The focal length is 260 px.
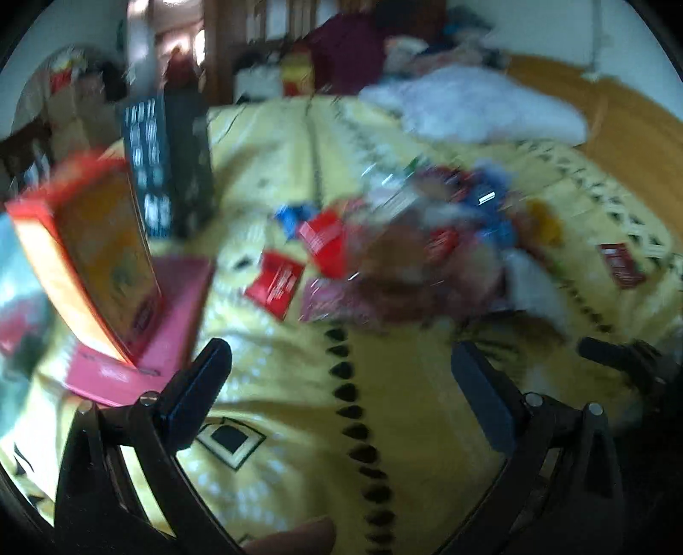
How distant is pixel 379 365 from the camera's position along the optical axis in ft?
0.67

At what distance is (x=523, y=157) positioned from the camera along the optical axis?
561 millimetres

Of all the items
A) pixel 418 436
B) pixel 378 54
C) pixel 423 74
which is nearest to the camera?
pixel 418 436

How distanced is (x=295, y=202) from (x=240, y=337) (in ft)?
0.76

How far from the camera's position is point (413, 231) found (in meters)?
0.26

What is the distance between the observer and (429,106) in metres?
0.65

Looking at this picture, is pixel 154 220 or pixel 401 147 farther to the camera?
pixel 401 147

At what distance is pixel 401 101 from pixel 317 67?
87.2 cm

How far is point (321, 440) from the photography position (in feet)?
0.50

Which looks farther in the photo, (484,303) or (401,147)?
(401,147)

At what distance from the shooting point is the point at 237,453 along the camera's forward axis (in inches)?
5.36

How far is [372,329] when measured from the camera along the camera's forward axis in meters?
0.23

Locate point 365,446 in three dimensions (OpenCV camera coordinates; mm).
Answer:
(19, 121, 151)

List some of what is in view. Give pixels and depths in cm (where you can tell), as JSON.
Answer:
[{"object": "flat pink box", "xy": [173, 322], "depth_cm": 20.1}, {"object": "lone red packet", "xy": [619, 265]}, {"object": "orange box", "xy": [103, 256]}, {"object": "white quilt", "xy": [470, 111], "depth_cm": 62.3}, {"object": "black box", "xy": [167, 162], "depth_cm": 22.8}, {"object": "yellow patterned bedspread", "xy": [384, 427], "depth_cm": 16.1}]

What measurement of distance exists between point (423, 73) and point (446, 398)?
142.7cm

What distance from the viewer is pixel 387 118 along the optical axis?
0.82 m

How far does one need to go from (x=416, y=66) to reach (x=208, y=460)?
5.219ft

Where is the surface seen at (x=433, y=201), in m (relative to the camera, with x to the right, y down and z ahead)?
(0.105, -0.077, 0.268)
